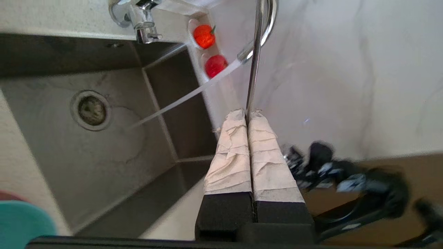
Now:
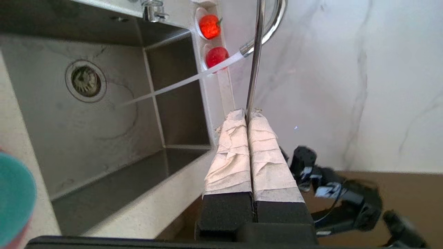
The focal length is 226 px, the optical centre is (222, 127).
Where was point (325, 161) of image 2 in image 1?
[342, 152]
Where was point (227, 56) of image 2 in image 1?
[226, 63]
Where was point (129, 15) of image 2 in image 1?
[123, 39]
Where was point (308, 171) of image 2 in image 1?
[328, 167]
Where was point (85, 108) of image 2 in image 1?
[95, 137]
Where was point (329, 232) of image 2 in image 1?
[358, 224]
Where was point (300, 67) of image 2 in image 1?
[301, 61]
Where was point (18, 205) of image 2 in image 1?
out of view
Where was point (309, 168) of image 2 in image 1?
[329, 164]
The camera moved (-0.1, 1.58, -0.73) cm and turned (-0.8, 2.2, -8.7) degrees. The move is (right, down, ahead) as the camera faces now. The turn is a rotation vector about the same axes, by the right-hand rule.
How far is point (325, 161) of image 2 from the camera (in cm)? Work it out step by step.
Same point in image 1: (342, 152)
Lens distortion: small
Without the rotation = (342, 152) rotated by (0.8, -2.2, 8.7) degrees = (326, 165)
Parallax in y = 165 - 161 = 4 px, too small to triangulate
Depth ~ 77.0 cm
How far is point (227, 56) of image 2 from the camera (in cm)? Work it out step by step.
Same point in image 1: (226, 63)
Lens distortion: small
Without the rotation = (226, 63) rotated by (0.8, -2.2, 8.7) degrees = (227, 60)
Parallax in y = 60 - 56 = 4 px, too small to triangulate
Depth ~ 79.1 cm
